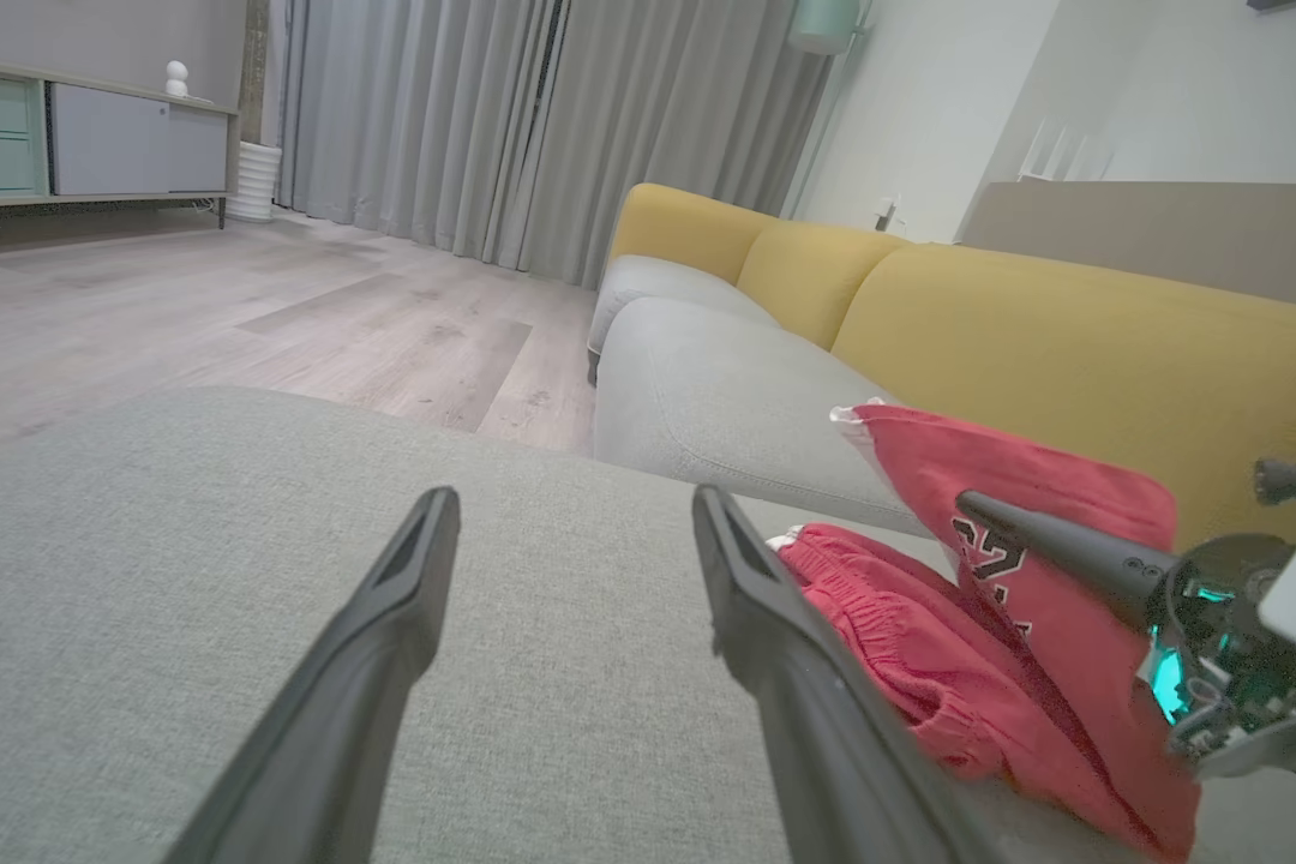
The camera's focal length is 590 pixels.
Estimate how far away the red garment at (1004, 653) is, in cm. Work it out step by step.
Real size ≈ 13.9 cm
Endpoints: (955, 770), (1087, 460)
Size in pixels = √((1087 - 955)² + (770 - 460)²) = 337 px
Distance = focal length × real size / size in pixels = 590 × 13.9 / 337 = 24.3 cm
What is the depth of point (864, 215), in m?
2.325
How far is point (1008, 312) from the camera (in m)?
1.003
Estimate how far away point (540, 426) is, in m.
1.464
